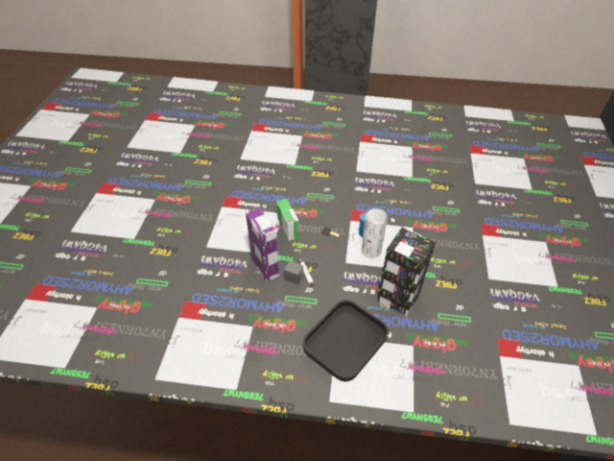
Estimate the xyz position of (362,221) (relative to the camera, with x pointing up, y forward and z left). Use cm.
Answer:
(2.3, 120.4, -14.4)

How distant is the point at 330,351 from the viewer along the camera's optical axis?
1017mm

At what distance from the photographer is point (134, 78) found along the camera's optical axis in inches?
70.17

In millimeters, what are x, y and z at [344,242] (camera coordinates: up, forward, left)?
(-32, 1234, -102)

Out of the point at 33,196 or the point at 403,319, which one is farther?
the point at 33,196

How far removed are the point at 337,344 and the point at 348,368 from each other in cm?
6.1

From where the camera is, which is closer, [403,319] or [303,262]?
[403,319]

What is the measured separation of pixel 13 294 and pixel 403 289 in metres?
0.90

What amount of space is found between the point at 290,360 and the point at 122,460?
103.3 centimetres

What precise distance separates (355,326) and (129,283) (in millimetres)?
548

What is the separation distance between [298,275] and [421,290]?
0.30 meters

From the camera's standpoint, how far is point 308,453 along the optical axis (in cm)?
166.8

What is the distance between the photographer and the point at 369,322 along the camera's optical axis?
106.6cm

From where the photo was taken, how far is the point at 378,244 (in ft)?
3.79

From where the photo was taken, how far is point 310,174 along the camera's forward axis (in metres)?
1.42

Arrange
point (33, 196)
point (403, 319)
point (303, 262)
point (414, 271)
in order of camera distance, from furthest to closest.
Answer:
point (33, 196) → point (303, 262) → point (403, 319) → point (414, 271)

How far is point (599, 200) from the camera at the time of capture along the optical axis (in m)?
1.35

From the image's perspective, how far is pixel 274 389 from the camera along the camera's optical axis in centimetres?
96.5

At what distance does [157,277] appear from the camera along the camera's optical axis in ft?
3.80

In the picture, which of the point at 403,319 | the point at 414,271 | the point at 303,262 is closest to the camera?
the point at 414,271

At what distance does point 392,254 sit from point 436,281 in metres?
0.24

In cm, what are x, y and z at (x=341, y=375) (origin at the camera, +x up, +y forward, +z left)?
(-29.8, 96.3, -7.1)
